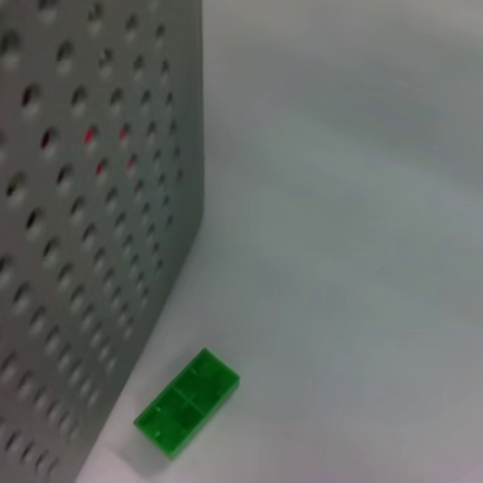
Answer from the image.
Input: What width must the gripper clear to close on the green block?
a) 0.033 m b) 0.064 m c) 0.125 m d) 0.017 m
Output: d) 0.017 m
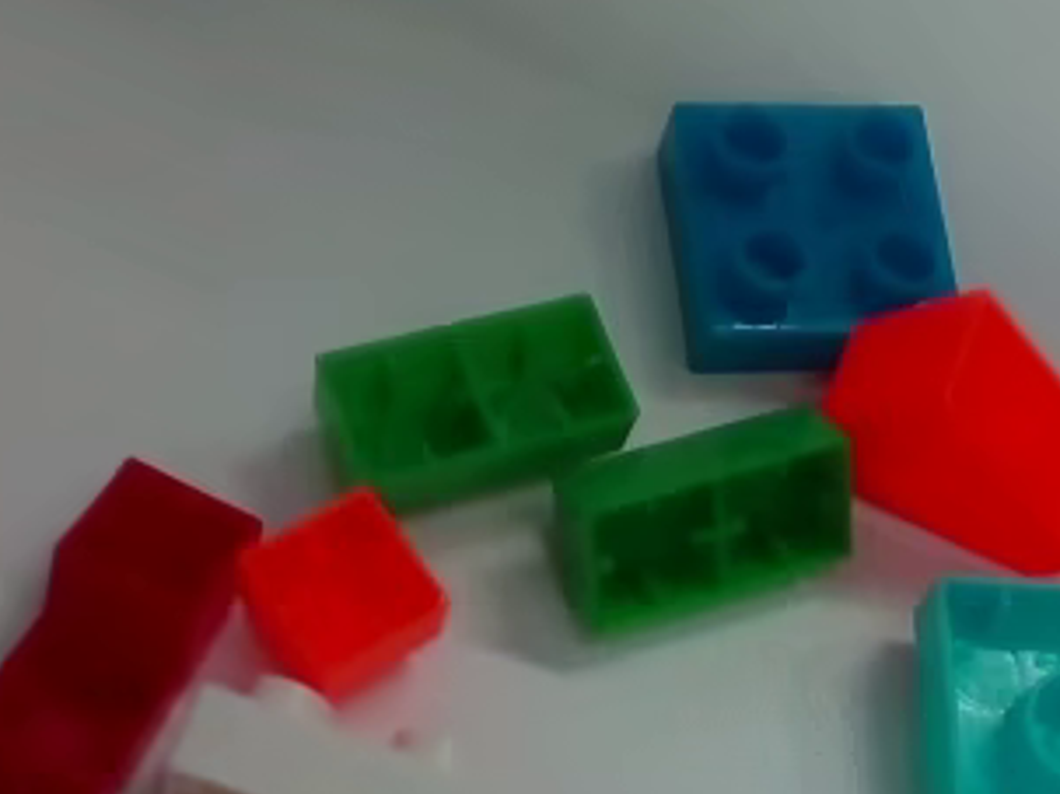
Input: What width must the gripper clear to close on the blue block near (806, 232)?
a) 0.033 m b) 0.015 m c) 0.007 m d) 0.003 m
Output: a) 0.033 m
